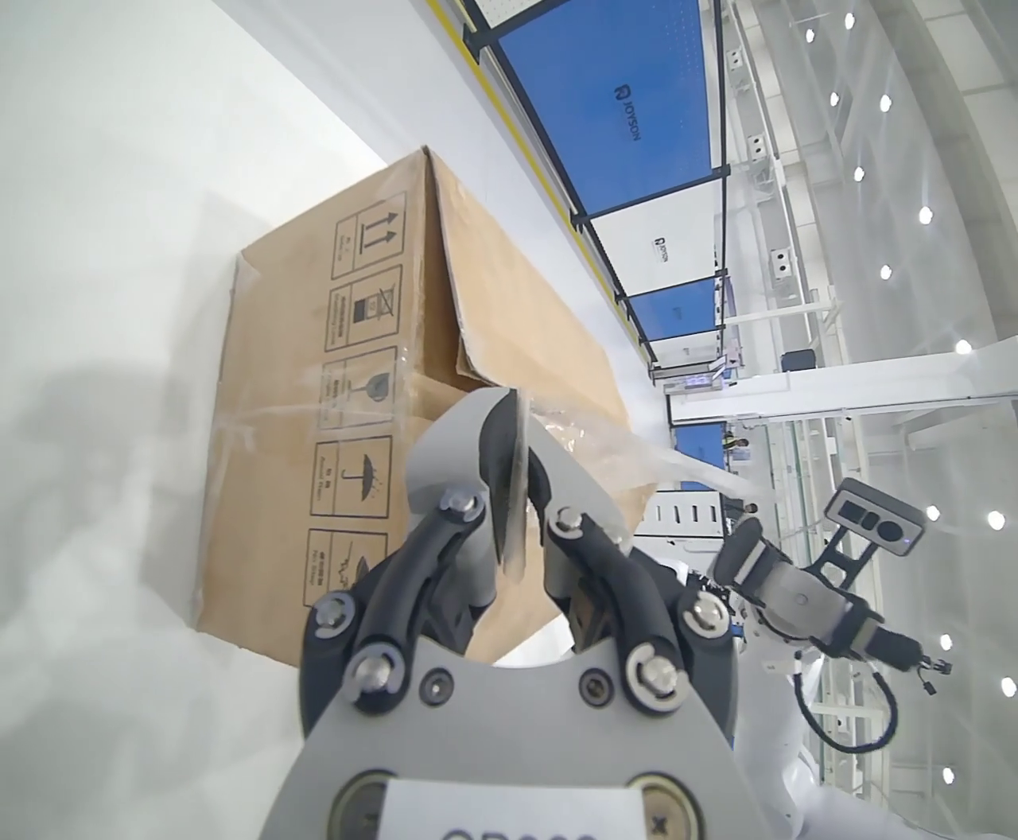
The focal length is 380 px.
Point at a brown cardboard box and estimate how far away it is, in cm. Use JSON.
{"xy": [359, 307], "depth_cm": 18.3}
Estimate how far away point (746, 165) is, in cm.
509.6
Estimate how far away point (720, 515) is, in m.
2.90
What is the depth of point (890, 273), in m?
4.90
